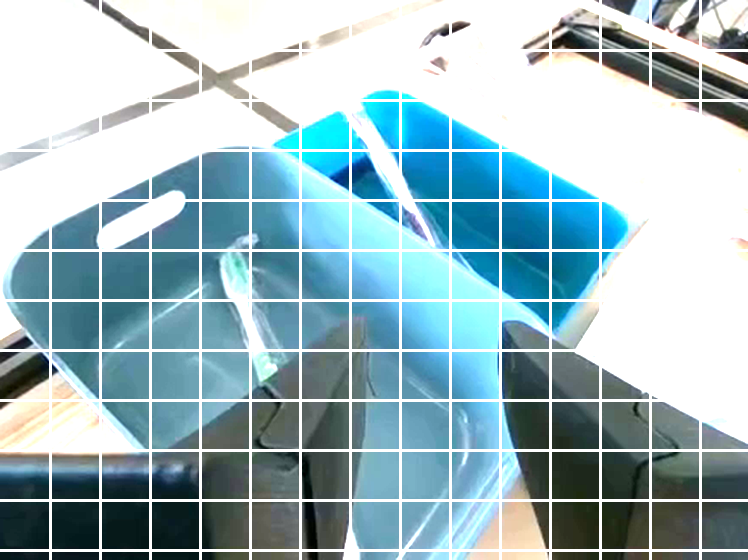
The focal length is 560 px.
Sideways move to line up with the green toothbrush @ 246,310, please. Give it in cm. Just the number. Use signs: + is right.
-8

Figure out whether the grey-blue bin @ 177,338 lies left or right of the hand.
left

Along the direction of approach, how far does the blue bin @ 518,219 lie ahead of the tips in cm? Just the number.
26

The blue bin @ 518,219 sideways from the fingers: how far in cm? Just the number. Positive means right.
+8

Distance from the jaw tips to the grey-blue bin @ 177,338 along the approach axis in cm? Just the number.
16

